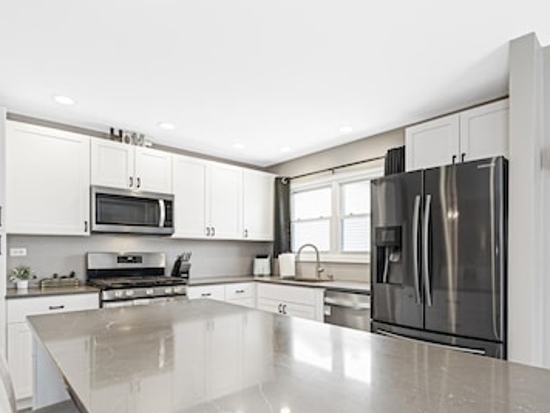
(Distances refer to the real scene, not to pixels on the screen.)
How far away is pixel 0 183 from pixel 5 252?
20.7 inches

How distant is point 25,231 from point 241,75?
2262 millimetres

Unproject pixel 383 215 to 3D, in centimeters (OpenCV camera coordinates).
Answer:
(89, 9, 291)

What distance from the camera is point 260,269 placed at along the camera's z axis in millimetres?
4905

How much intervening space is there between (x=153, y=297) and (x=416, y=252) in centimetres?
247

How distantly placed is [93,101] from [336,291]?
8.63 ft

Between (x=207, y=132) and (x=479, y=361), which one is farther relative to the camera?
(x=207, y=132)

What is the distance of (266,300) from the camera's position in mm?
4236

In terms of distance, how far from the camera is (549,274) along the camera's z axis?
2106mm

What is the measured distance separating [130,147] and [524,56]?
338 cm

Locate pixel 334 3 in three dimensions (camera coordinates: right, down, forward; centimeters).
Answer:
(32, -100, 201)

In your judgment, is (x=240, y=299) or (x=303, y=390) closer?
(x=303, y=390)

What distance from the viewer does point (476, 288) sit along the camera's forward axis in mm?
2211

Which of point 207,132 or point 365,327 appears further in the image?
point 207,132

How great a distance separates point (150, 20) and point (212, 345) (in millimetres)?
1794

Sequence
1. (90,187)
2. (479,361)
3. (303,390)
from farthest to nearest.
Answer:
1. (90,187)
2. (479,361)
3. (303,390)

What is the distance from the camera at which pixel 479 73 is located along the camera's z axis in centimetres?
259

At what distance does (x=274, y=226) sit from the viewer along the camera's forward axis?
5.03m

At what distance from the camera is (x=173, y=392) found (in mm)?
879

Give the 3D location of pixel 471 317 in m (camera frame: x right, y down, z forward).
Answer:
(1.27, 0.72, 2.21)

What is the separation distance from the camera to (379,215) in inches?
116

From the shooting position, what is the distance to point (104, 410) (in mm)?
789

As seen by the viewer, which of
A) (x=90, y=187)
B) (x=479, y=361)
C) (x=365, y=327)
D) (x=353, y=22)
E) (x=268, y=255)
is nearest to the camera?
(x=479, y=361)
